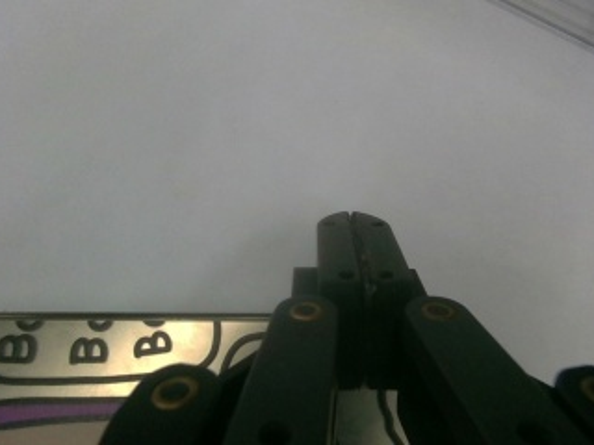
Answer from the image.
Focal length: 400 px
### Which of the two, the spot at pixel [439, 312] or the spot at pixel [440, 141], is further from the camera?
The spot at pixel [440, 141].

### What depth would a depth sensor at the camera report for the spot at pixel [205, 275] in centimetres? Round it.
11 centimeters.

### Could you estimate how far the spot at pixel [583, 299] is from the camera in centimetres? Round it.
12 centimeters.

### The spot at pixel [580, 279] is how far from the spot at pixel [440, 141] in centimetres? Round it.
6 centimeters.

